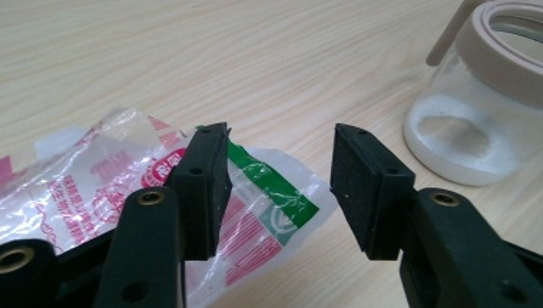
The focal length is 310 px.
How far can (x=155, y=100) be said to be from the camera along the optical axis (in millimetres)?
241

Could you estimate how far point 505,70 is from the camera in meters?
0.157

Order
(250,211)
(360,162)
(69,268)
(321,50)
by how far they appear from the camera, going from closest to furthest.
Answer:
(69,268), (360,162), (250,211), (321,50)

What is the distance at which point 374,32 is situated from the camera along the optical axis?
12.94 inches

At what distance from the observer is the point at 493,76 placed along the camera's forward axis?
0.162m

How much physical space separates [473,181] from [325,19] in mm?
217

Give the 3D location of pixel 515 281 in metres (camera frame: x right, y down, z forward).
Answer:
(0.039, 0.021, 0.051)

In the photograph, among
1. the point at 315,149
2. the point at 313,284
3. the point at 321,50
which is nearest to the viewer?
the point at 313,284

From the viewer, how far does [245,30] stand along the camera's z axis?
308 millimetres

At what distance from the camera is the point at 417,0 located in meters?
0.379

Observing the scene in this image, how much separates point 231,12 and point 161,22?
0.242 ft

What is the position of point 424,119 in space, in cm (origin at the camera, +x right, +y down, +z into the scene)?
(10.4, -2.3, 21.4)

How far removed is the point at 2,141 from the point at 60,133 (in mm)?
38

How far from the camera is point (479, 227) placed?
0.209 ft

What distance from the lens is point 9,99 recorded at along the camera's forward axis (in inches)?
8.98

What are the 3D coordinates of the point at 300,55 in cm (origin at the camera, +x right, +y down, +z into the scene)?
(2.7, -9.3, 29.2)

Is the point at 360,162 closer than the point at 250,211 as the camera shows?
Yes

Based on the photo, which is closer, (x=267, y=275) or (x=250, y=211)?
(x=250, y=211)

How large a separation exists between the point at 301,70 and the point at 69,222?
21.2 cm

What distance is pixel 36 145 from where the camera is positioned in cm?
20.2

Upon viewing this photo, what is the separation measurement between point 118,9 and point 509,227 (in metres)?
0.384

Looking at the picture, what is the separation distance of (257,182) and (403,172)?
7.9 cm

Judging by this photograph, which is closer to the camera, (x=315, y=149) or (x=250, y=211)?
(x=250, y=211)
